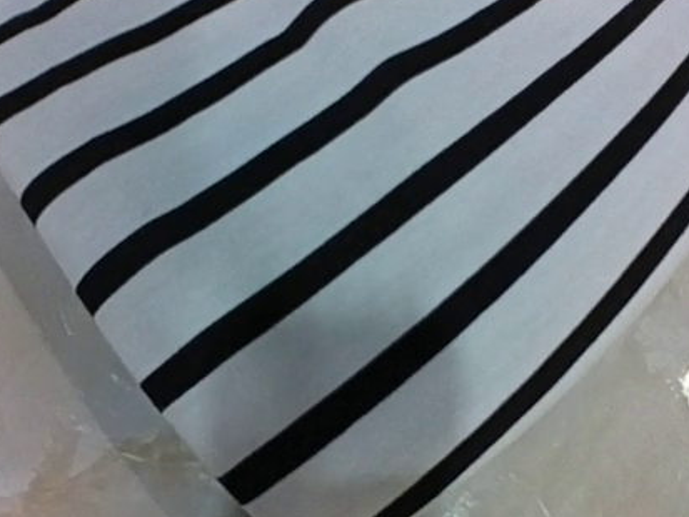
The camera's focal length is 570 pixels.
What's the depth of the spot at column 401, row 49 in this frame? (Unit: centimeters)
10.0 centimeters
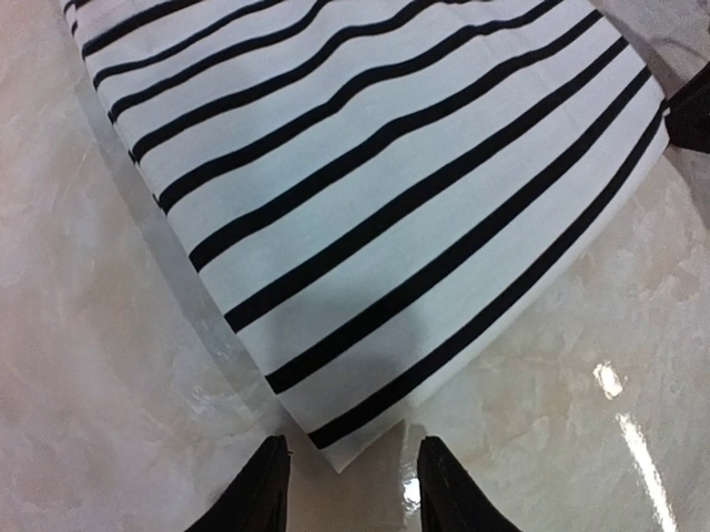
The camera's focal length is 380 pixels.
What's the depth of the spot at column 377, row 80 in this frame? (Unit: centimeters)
10.8 centimeters
